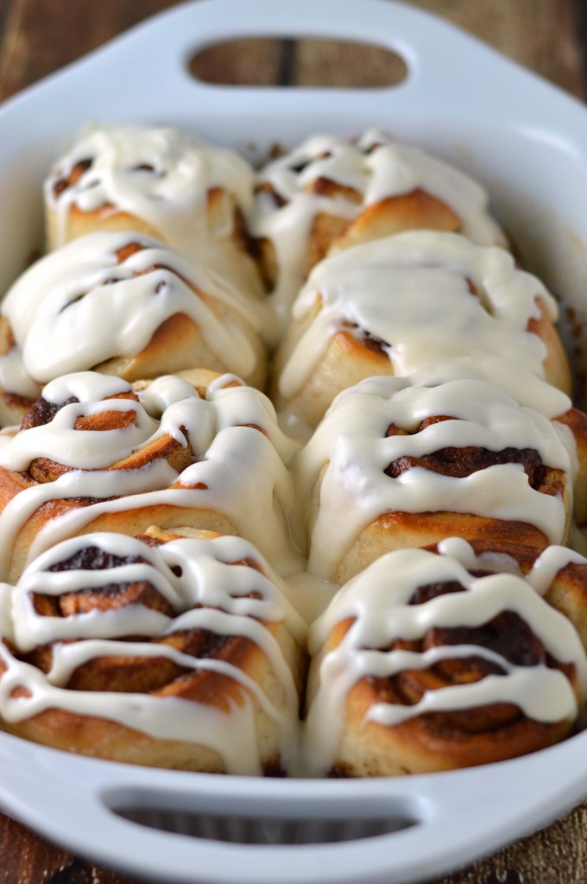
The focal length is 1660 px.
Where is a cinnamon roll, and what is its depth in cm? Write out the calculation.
Pixel: (420, 324)
Endpoints: (288, 331), (556, 316)
Size in pixels = sqrt((556 - 288)^2 + (331 - 316)^2) = 268 px
Actual size ≈ 9.8 cm
Depth = focal length * actual size / size in pixels = 1660 * 9.8 / 268 = 60.7 cm
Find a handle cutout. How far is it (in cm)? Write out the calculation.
Pixel: (254, 823)
Endpoints: (108, 807), (420, 820)
Size in pixels = sqrt((420 - 108)^2 + (820 - 807)^2) = 312 px
Actual size ≈ 8.5 cm
Depth = focal length * actual size / size in pixels = 1660 * 8.5 / 312 = 45.2 cm
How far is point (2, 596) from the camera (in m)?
0.495
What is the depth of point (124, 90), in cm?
74.4
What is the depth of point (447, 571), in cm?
48.5
